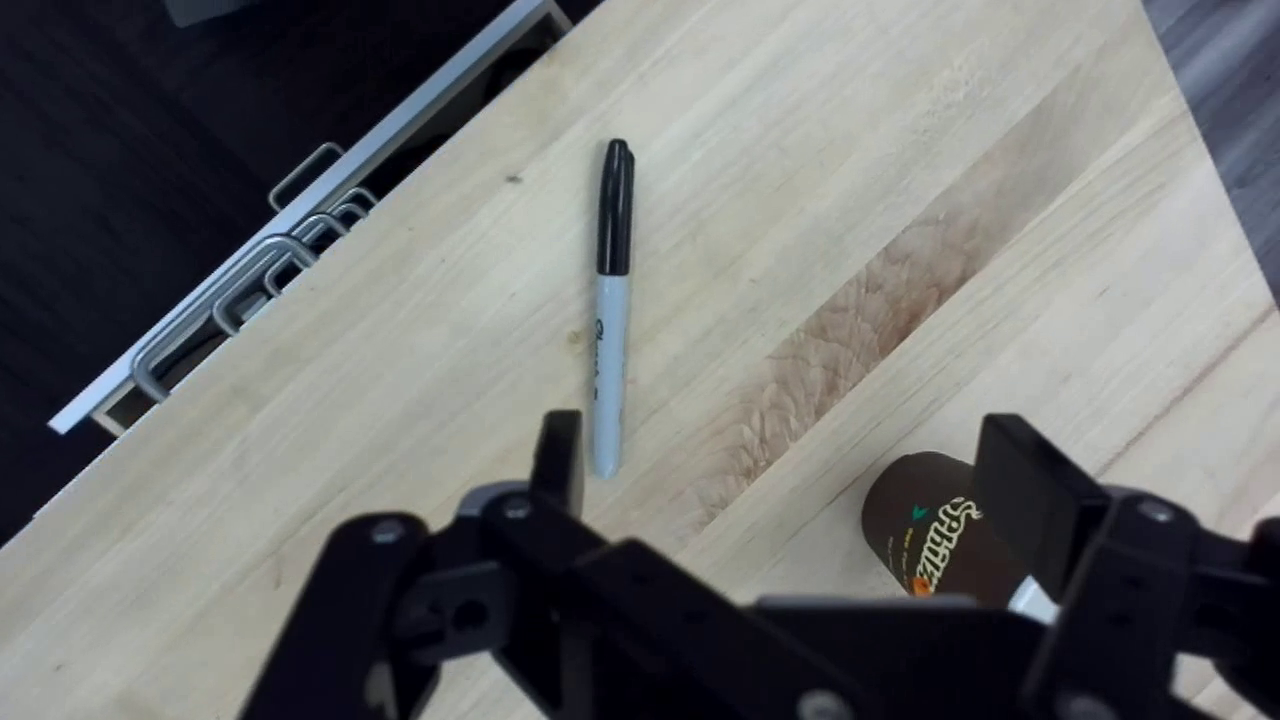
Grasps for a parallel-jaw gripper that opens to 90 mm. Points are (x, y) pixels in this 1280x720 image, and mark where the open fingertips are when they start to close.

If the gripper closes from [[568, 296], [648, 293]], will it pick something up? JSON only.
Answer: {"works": true}

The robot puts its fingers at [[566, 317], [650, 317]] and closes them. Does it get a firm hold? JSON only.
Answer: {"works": true}

